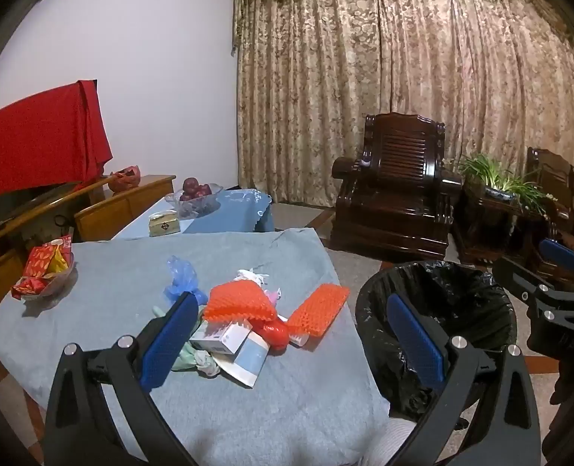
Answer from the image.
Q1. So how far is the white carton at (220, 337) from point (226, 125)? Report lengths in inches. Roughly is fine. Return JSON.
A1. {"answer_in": 103}

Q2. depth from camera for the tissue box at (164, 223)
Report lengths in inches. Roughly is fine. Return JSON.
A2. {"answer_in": 29}

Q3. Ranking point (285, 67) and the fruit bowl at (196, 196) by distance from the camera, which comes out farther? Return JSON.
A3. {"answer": "point (285, 67)"}

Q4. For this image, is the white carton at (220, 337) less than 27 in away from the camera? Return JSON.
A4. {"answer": true}

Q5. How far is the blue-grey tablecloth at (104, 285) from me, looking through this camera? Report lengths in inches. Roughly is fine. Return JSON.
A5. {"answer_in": 19}

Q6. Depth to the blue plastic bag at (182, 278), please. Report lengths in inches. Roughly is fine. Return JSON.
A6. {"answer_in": 16}

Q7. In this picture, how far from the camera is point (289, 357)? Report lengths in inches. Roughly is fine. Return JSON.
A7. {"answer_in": 13}

